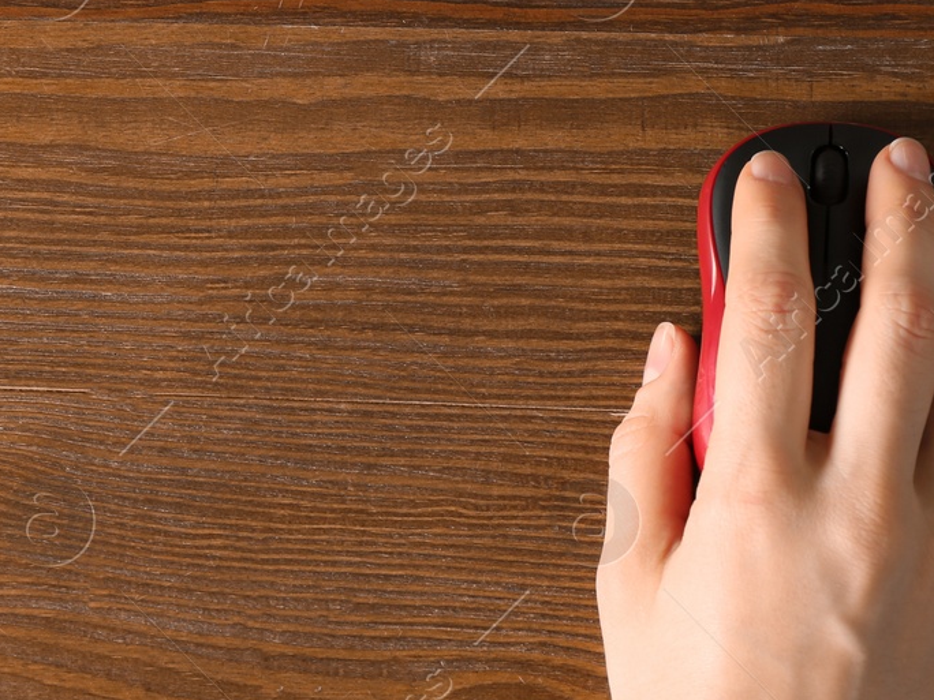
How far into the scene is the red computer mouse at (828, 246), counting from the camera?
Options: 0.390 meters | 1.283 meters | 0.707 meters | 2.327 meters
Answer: 0.390 meters
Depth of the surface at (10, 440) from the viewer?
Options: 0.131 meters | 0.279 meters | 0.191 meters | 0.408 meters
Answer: 0.408 meters
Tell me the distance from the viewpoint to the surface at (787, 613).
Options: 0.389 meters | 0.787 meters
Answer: 0.389 meters
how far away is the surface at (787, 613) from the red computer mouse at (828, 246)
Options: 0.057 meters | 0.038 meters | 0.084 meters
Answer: 0.084 meters
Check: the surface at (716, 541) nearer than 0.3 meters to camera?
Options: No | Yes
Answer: No
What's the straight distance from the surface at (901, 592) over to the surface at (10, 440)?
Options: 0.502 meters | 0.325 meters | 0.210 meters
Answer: 0.210 meters
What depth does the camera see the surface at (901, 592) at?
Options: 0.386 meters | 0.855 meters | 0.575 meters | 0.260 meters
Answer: 0.386 meters
